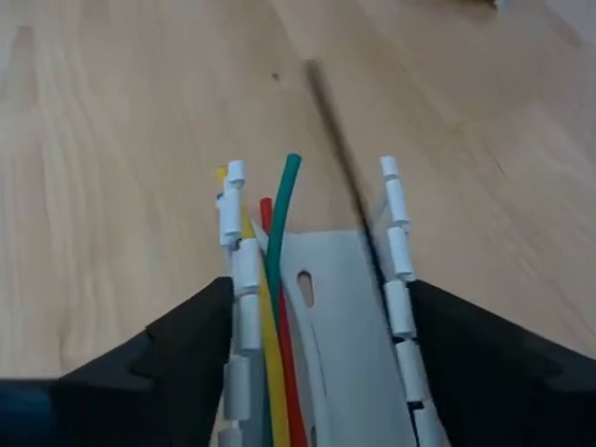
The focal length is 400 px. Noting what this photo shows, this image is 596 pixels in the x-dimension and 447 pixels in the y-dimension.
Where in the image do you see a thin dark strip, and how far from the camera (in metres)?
(327,112), 0.181 metres

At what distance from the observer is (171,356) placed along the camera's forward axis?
6.4 cm

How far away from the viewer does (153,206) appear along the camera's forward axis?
16.3 centimetres

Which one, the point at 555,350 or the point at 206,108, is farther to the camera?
the point at 206,108

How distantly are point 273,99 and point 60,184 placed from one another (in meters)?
0.10

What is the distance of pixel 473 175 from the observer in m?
0.16

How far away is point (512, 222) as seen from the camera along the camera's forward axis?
0.15m

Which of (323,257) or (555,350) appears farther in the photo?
(323,257)

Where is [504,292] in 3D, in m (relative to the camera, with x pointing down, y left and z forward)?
(0.023, -0.070, 0.137)

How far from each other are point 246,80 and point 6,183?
11.7 centimetres

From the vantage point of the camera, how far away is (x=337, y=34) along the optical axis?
20.4 centimetres

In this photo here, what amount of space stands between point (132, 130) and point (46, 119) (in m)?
0.05

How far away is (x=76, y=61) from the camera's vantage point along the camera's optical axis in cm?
20.7

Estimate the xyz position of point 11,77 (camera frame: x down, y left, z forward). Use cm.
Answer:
(-7.6, 14.9, 20.4)

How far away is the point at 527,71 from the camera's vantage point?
184 millimetres

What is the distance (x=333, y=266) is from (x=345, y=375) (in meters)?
0.04

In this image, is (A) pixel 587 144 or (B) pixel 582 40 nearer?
(A) pixel 587 144

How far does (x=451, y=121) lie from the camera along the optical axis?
0.17 meters

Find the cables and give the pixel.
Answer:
(277, 248)
